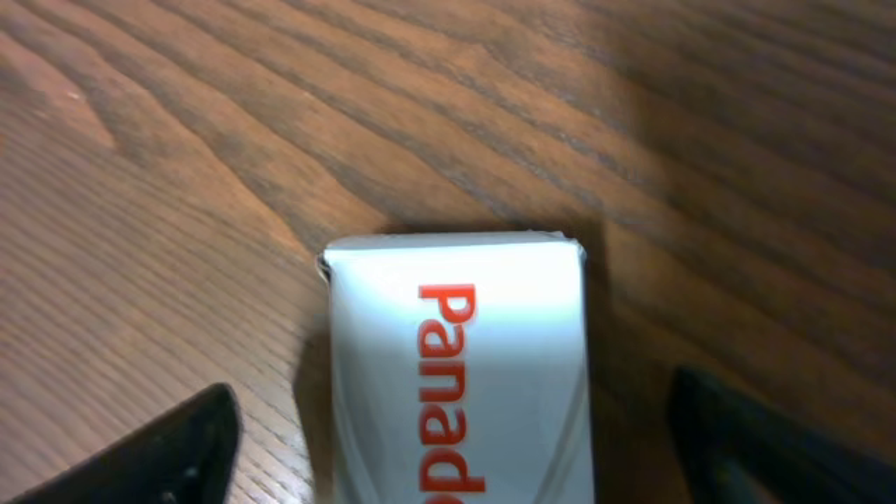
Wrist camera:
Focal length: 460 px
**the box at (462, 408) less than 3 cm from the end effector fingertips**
Yes

